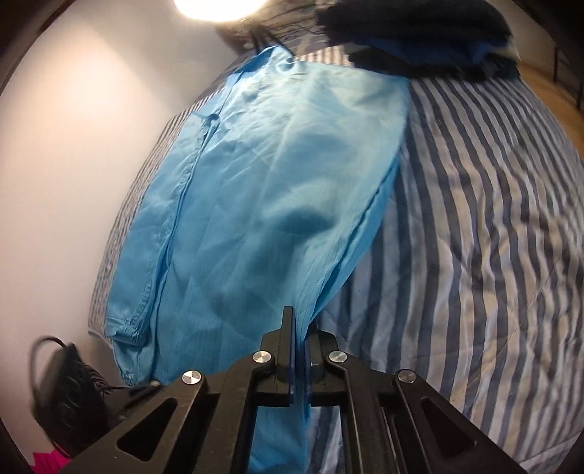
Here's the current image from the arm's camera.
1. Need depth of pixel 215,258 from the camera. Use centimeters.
23.5 centimeters.
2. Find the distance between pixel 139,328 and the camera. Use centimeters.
24.6 centimeters.
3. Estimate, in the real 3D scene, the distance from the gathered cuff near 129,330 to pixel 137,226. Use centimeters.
18.9 centimeters.
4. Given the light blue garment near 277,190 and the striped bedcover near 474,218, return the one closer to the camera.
The striped bedcover.
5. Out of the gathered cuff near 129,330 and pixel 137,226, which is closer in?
The gathered cuff near 129,330.
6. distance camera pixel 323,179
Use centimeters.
20.5 centimeters.
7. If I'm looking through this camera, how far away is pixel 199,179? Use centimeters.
31.1 centimeters.
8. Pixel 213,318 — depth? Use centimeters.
20.9 centimeters.
